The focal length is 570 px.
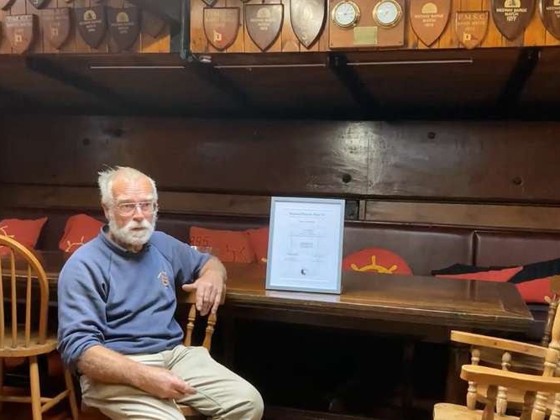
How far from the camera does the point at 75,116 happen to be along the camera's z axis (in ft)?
14.7

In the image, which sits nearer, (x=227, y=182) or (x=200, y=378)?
(x=200, y=378)

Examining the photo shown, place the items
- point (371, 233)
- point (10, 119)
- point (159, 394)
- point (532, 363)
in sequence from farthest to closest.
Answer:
point (10, 119)
point (371, 233)
point (532, 363)
point (159, 394)

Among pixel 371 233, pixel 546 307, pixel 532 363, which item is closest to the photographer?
pixel 532 363

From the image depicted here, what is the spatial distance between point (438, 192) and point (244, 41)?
5.96ft

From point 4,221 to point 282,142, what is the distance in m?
2.14

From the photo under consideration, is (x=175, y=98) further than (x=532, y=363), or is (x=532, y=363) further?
(x=175, y=98)

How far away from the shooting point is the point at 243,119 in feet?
13.9

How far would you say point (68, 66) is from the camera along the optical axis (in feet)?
11.0

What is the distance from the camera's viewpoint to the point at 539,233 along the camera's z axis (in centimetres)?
369

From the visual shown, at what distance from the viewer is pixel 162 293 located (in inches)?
82.4

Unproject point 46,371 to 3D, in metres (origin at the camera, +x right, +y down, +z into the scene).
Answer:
(-1.32, 0.91, 3.21)

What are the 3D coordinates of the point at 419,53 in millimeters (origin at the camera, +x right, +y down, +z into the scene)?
(663, -745, 2730)

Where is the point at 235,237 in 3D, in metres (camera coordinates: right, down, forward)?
(-0.30, 0.18, 3.84)

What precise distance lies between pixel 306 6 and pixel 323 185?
62.2 inches

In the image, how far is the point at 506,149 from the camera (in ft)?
12.5

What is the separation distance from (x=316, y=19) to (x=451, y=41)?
0.63m

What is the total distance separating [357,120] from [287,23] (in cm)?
140

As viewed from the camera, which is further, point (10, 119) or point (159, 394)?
point (10, 119)

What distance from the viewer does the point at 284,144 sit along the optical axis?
4141 mm

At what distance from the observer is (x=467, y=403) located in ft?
6.38

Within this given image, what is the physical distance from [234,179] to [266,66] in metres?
1.32

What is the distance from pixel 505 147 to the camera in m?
3.83
